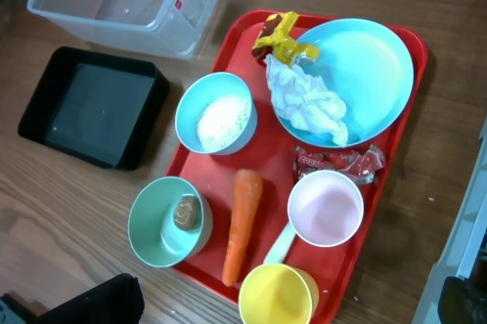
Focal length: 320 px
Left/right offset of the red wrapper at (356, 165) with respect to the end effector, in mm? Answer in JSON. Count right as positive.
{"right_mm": 79}
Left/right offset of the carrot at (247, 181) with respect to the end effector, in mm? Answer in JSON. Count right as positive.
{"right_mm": -51}
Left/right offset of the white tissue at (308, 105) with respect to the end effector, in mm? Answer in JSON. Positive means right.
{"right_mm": 25}
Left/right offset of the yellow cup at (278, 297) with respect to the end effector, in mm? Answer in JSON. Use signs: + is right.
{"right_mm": -12}
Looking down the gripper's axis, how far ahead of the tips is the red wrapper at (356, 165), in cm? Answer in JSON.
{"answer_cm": 27.0}
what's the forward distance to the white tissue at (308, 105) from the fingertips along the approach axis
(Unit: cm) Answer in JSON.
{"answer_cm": 33.8}
